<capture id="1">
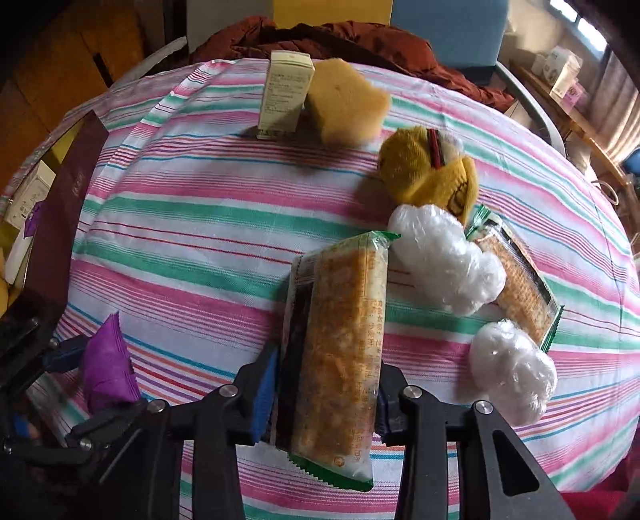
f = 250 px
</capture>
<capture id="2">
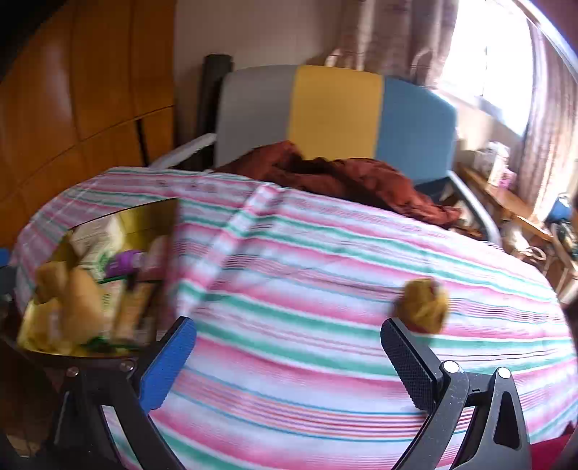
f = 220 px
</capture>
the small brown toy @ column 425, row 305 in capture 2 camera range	0.232 m
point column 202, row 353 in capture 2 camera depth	0.208 m
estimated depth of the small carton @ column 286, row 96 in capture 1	0.141 m
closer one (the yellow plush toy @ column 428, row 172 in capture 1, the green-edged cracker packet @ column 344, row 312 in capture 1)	The green-edged cracker packet
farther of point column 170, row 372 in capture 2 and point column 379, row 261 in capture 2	Point column 379, row 261 in capture 2
